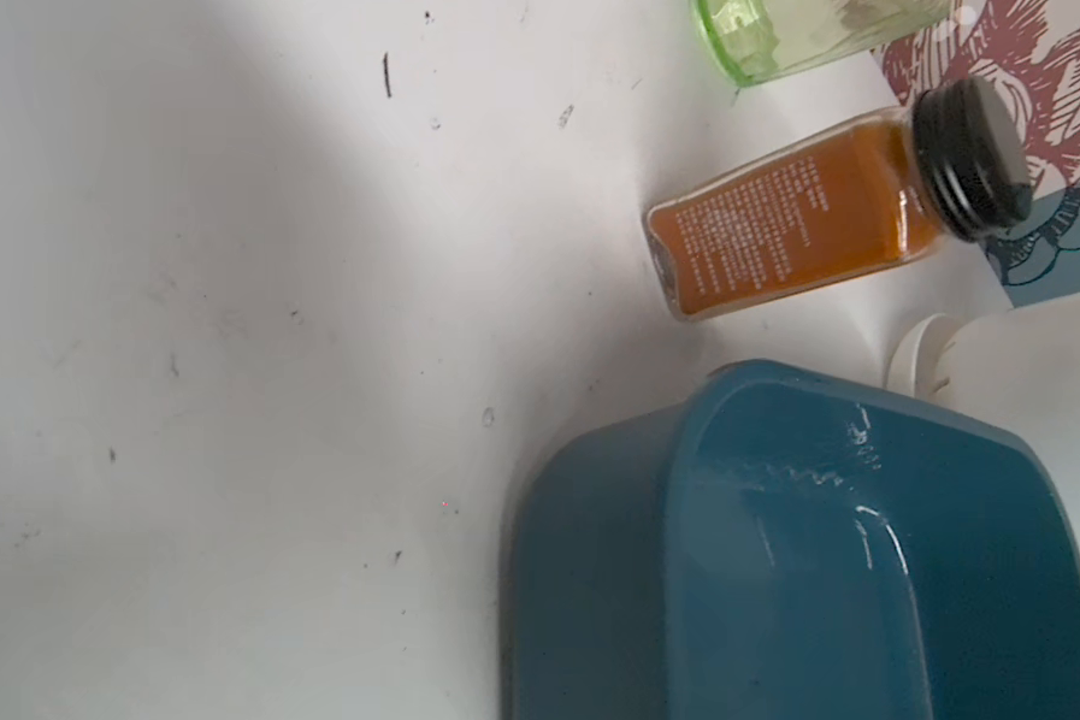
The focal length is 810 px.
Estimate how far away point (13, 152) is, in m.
0.172
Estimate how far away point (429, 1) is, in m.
0.258
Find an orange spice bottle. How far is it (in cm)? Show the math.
Position in the image: (855, 201)
Opposite edges: (815, 137), (863, 273)
Size in pixels = sqrt((863 - 815)**2 + (273 - 137)**2) = 144 px
Actual size ~ 4.1 cm
Depth = focal length * actual size / size in pixels = 810 * 4.1 / 144 = 23.1 cm
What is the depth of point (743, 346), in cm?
32.1
